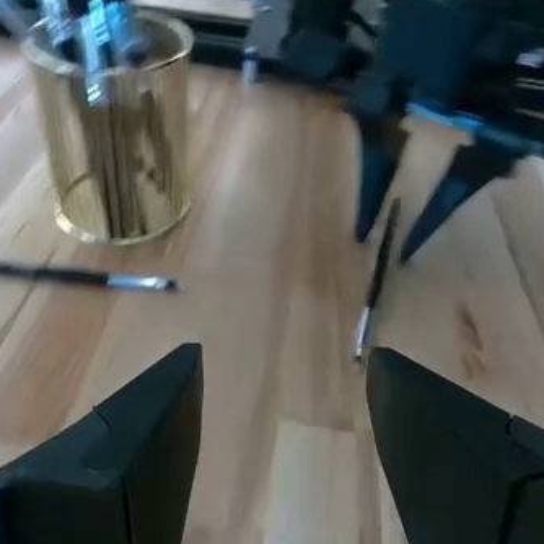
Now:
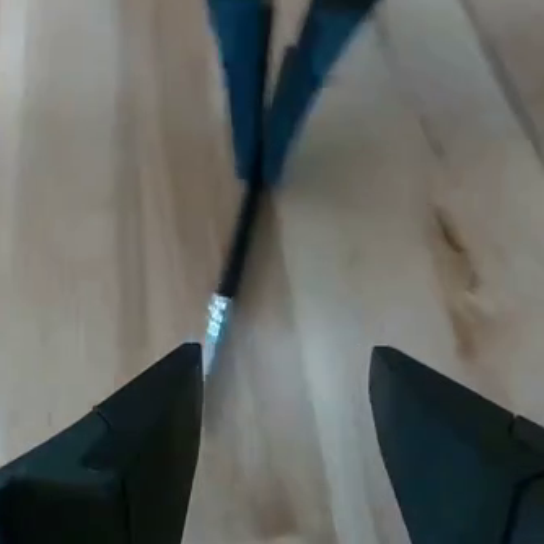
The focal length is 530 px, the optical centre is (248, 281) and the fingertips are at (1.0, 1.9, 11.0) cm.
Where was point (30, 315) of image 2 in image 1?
[220, 292]
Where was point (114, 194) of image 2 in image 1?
[274, 250]
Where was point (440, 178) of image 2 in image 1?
[469, 292]
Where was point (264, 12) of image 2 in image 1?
[391, 165]
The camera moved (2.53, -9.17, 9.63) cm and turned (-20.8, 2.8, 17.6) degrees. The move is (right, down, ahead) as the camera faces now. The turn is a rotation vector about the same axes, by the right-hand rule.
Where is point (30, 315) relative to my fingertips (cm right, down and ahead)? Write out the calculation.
In image 1: (220, 292)
Lens distortion: small
Corrected for the turn = (220, 292) rotated by (20.8, -2.8, -17.6) degrees = (166, 108)
Disparity in y = 108 - 315 = -207 px
Pixels from centre = 108 - 281 = -173 px
Depth = (focal length × move down - pixels from centre × move ahead) / disparity = (530 × (-9.17) - (-173) × 9.63) / (-207) = (-4860.1 - (-1665.99)) / (-207) = -3194.11 / (-207) = 15.4 cm
Right of the camera = (x - centre x) × depth / focal length = (30 - 248) × 15.4 / 530 = -6.3 cm
Down from the camera = (y - centre y) × depth / focal length = (315 - 281) × 15.4 / 530 = 1.0 cm
From the fingertips = (right, down, depth) - fingertips = (-6.3, 1.0, 15.4) - (1.0, 1.9, 11.0) = (-7.3, -0.9, 4.4) cm
If I closed now, would that point be between the fingertips? no
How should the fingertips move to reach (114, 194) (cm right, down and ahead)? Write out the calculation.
In image 1: (274, 250)
Lens distortion: small
Corrected for the turn = (274, 250) rotated by (20.8, -2.8, -17.6) degrees = (206, 44)
Disparity in y = 44 - 194 = -150 px
Pixels from centre = 44 - 281 = -237 px
Depth = (focal length × move down - pixels from centre × move ahead) / disparity = (530 × (-9.17) - (-237) × 9.63) / (-150) = (-4860.1 - (-2282.31)) / (-150) = -2577.79 / (-150) = 17.2 cm
Right of the camera = (x - centre x) × depth / focal length = (114 - 248) × 17.2 / 530 = -4.3 cm
Down from the camera = (y - centre y) × depth / focal length = (194 - 281) × 17.2 / 530 = -2.8 cm
From the fingertips = (right, down, depth) - fingertips = (-4.3, -2.8, 17.2) - (1.0, 1.9, 11.0) = (-5.3, -4.7, 6.2) cm
If I closed now, would that point be between the fingertips? no
